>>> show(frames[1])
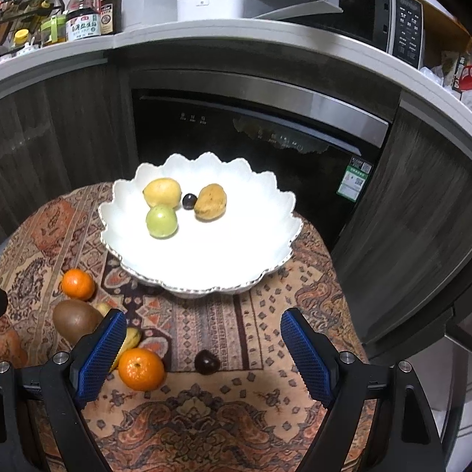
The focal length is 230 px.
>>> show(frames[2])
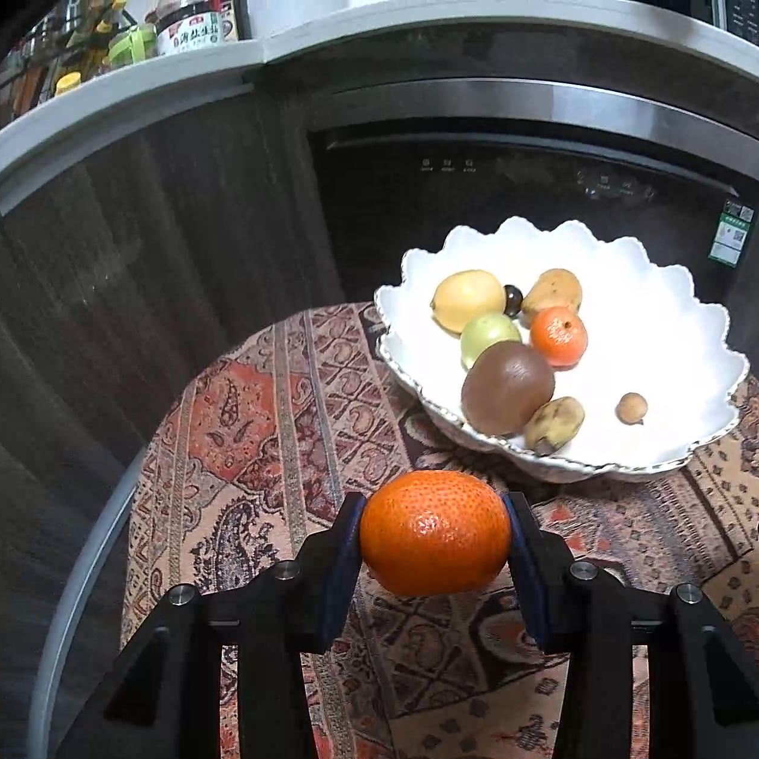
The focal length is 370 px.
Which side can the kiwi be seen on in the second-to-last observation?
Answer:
Left.
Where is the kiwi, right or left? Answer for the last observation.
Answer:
Right.
